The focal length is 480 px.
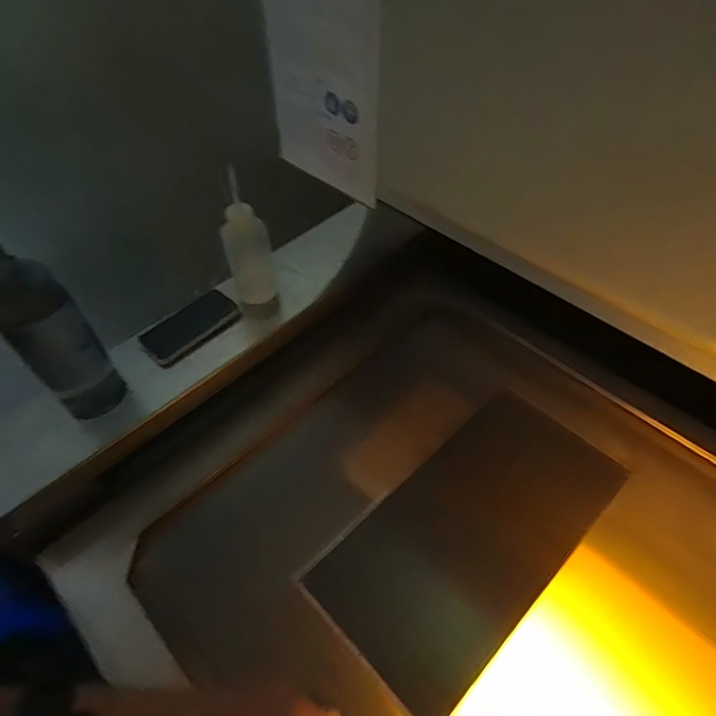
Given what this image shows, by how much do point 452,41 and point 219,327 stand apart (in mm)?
496

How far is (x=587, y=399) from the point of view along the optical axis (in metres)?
0.979

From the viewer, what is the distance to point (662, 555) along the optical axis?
88.0cm

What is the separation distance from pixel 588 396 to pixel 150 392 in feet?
2.687

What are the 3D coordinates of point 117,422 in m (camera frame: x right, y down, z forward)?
(-0.360, 0.095, 0.717)

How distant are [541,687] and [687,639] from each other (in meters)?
0.270

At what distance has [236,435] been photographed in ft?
2.538

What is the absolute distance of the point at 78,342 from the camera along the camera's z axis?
0.616 metres

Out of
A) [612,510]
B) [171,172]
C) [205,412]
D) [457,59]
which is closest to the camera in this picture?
[457,59]

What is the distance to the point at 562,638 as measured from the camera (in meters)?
0.930

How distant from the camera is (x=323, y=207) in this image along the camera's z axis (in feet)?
3.054

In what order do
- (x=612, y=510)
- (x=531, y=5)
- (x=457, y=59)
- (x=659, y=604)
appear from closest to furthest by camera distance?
(x=531, y=5) → (x=457, y=59) → (x=659, y=604) → (x=612, y=510)

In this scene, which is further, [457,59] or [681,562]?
[681,562]

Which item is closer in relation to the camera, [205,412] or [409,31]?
[409,31]

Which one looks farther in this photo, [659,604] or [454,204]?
[659,604]

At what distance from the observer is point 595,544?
0.953 m

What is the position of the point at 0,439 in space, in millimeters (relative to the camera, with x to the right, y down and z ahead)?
(-499, 113, 662)

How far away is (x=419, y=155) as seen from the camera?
60.1 cm

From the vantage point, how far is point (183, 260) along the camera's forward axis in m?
0.777

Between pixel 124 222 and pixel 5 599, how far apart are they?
901 millimetres

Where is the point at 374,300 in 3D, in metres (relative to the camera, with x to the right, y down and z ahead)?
(0.029, -0.105, 0.889)

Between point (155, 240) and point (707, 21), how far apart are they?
2.190 ft

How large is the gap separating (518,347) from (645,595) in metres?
0.501
